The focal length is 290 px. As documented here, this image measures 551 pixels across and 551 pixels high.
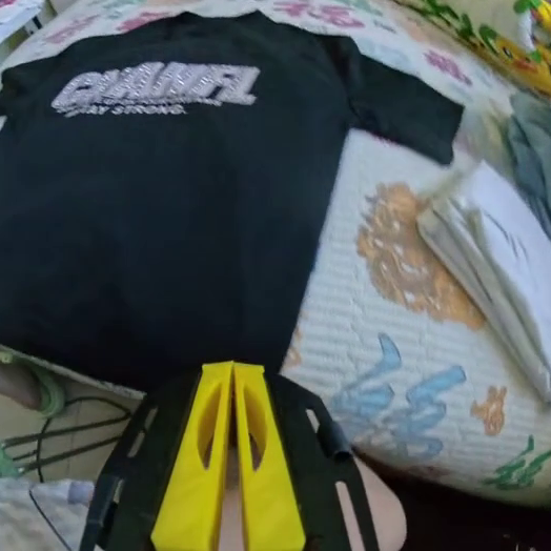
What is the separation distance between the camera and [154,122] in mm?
375

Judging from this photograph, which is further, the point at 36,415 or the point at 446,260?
the point at 36,415

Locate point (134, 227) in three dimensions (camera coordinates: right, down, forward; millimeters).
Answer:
(-150, -59, 305)

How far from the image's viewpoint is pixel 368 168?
373 millimetres

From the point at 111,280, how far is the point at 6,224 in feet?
0.682

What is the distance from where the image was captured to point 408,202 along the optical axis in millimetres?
359

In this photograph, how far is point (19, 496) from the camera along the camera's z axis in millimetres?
150

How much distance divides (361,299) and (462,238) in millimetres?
138

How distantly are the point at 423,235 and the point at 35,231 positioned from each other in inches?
18.21

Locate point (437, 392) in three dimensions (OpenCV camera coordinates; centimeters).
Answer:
(17.5, 10.9, 27.3)

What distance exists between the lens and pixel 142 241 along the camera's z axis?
0.299 meters

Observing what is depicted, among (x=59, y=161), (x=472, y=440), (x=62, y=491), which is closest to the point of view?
(x=62, y=491)

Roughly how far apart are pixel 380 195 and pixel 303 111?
156mm

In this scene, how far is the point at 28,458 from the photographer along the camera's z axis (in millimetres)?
528

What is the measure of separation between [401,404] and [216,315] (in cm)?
20.4

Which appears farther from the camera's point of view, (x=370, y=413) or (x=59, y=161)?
(x=59, y=161)

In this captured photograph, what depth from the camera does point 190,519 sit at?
1.85 inches

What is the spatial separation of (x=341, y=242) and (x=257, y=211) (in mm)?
94

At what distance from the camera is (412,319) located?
0.974ft

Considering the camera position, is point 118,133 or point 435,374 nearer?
point 435,374

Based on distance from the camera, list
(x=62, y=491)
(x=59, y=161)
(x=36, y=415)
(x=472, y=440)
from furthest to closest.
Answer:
(x=36, y=415) > (x=59, y=161) > (x=472, y=440) > (x=62, y=491)

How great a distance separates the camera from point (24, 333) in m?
0.281

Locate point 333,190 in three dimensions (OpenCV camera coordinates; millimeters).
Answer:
(68, -100, 352)
